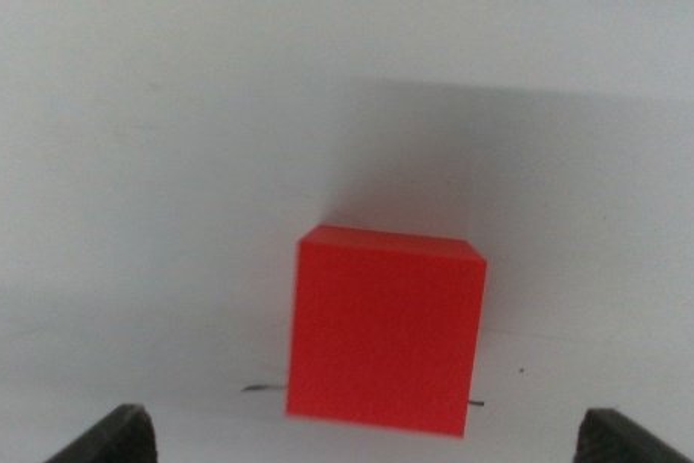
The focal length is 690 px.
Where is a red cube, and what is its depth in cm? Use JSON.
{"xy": [388, 287], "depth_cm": 16.9}
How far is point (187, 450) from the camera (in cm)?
24.2
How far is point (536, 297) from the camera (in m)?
0.221
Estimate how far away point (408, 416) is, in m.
0.175
